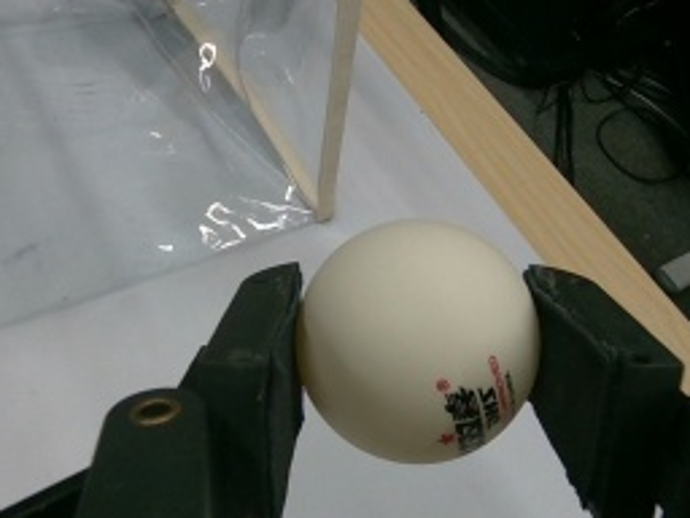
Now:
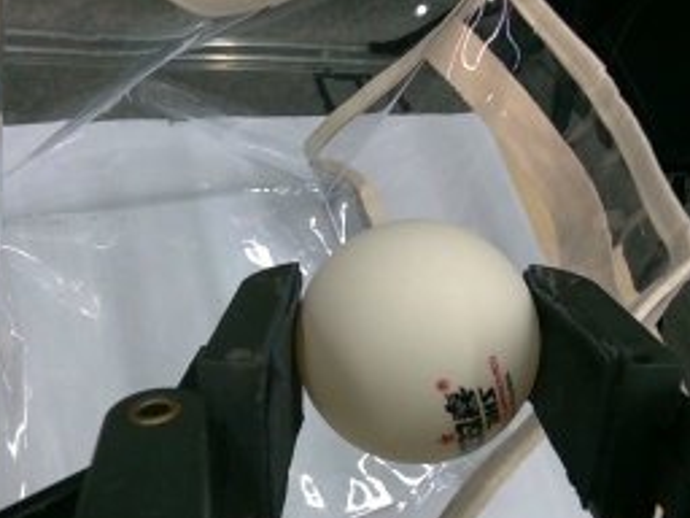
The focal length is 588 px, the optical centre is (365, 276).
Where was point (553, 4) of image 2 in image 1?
out of view
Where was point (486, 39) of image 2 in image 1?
out of view
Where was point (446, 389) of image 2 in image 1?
moved
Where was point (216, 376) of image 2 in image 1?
on the gripper
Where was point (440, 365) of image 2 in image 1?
moved
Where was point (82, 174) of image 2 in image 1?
out of view
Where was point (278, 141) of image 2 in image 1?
out of view
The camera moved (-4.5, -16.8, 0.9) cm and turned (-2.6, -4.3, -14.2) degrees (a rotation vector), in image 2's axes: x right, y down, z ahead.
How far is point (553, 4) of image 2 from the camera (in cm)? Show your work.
Match in image 1: out of view, so can't triangulate
Depth ≈ 128.8 cm
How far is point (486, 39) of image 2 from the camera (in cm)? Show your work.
Match in image 1: out of view, so can't triangulate
Depth ≈ 28.5 cm
